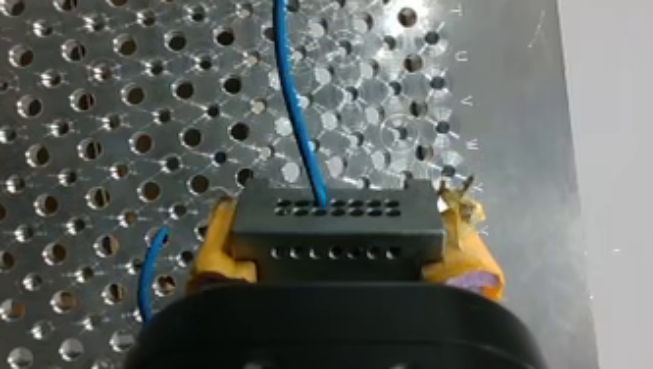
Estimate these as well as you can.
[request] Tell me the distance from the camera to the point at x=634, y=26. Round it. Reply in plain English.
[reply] Along the camera's viewing axis, the point at x=634, y=26 is 0.30m out.
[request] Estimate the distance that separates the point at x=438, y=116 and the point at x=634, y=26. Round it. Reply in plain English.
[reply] The 3D distance between the point at x=438, y=116 and the point at x=634, y=26 comes to 0.12m.
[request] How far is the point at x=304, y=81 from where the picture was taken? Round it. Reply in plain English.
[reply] Along the camera's viewing axis, the point at x=304, y=81 is 0.26m out.
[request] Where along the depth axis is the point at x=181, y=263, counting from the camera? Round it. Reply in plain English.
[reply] The scene depth at the point at x=181, y=263 is 0.25m.
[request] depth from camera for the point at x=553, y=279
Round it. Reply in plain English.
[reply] Seen from the camera, the point at x=553, y=279 lies at a depth of 0.28m.
